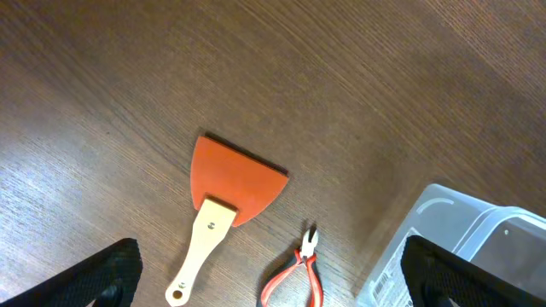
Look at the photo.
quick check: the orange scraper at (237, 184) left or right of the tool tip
Hmm, left.

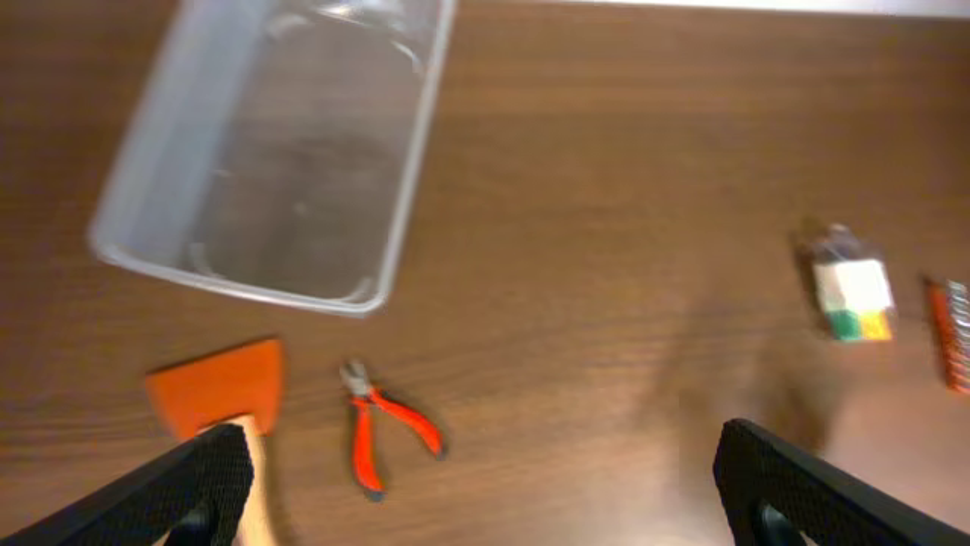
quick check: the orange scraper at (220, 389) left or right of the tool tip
Hmm, left.

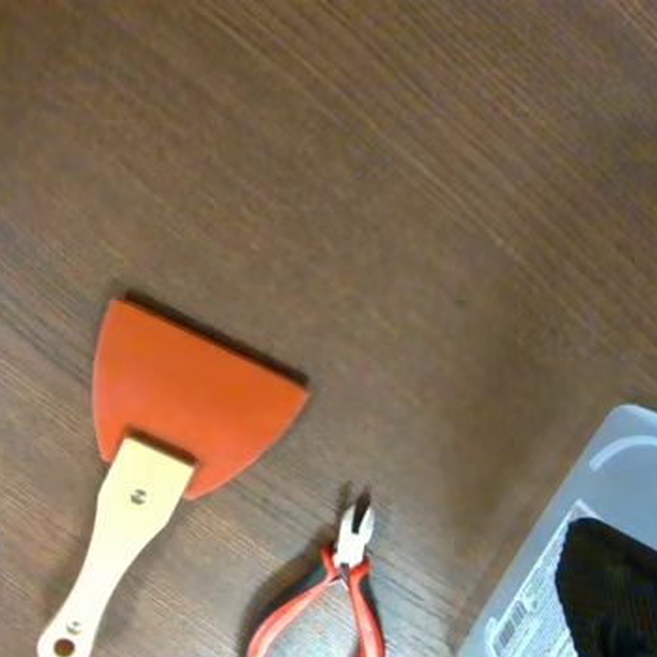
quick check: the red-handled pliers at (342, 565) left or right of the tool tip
Hmm, right.

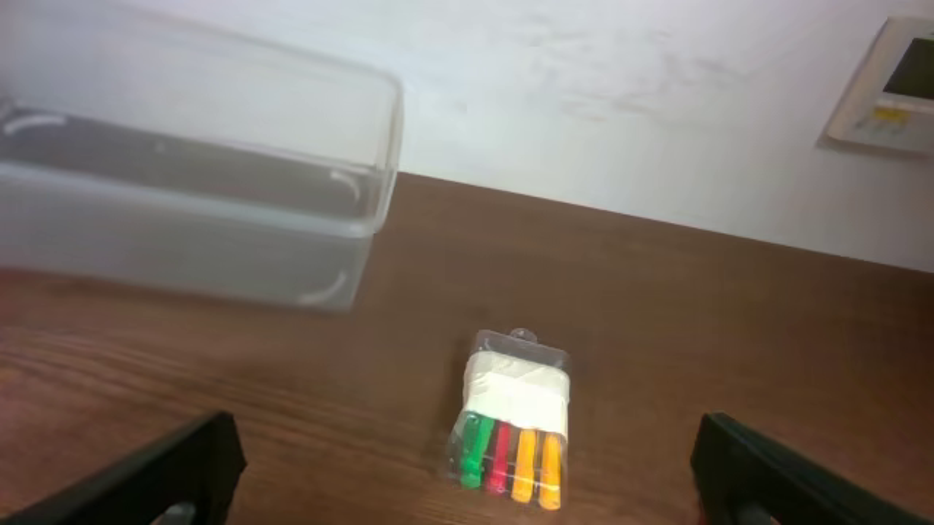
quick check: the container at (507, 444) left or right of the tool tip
Hmm, right.

